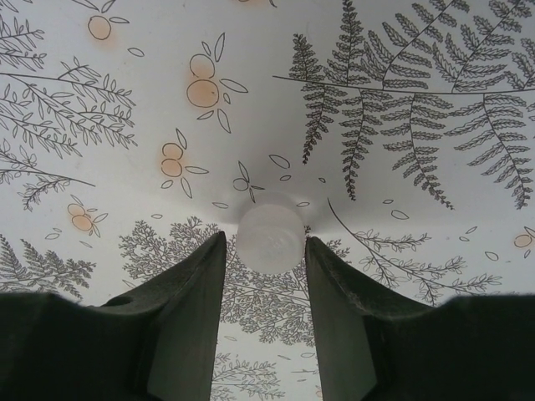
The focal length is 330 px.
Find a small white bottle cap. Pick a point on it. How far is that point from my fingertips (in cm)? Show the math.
Where the fingertips would meet: pixel (265, 241), depth: about 14.9 cm
Small white bottle cap: pixel (270, 240), depth: about 14.3 cm
Ahead = object depth - fingertip depth = 14.3 - 14.9 = -0.6 cm
Right of the fingertips: about 0.2 cm
Down from the fingertips: about -0.1 cm
Total distance = sqrt(ahead^2 + right^2 + down^2) = sqrt((-0.6)^2 + 0.2^2 + (-0.1)^2) = 0.6 cm
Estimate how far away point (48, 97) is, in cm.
13.4
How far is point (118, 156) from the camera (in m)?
0.145
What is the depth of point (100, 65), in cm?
12.6
